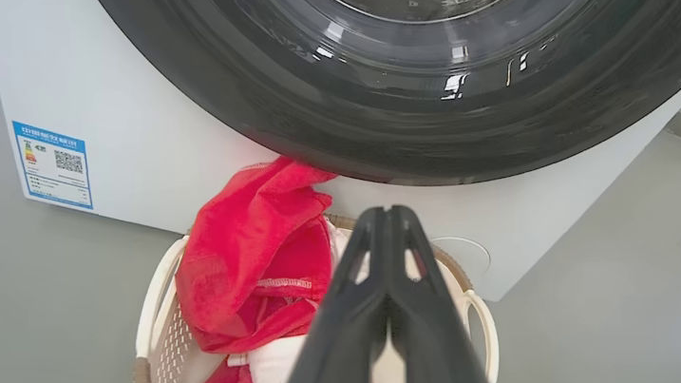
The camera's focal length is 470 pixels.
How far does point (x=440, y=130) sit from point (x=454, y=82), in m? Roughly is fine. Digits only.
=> 0.05
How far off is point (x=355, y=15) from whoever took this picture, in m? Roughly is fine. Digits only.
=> 0.40
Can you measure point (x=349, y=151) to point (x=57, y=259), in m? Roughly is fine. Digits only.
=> 0.34
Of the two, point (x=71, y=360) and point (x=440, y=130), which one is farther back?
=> point (x=71, y=360)
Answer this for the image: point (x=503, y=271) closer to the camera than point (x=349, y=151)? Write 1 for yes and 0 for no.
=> 0
